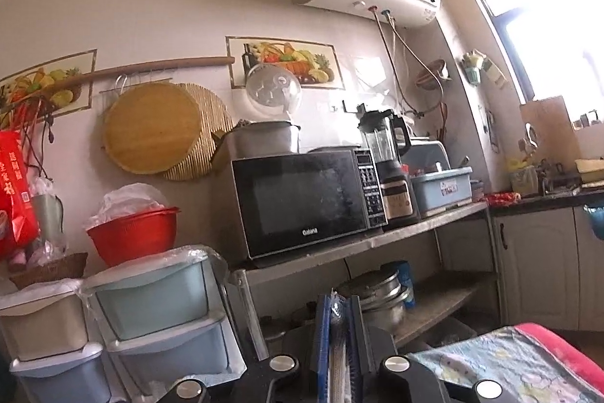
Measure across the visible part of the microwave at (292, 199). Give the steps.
Real size ≈ 25.7 cm
Opposite edges: (283, 155), (302, 247)
Apparent size = √((302 − 283)² + (247 − 155)²) = 94 px
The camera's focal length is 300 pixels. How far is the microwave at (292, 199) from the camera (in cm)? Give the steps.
Distance from the camera = focal length × real size ÷ apparent size = 300 × 25.7 ÷ 94 = 82.0 cm
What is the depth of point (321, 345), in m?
0.089
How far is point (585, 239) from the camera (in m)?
0.935
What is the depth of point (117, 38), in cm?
78.8
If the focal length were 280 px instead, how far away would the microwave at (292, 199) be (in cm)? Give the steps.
Distance from the camera = focal length × real size ÷ apparent size = 280 × 25.7 ÷ 94 = 76.6 cm
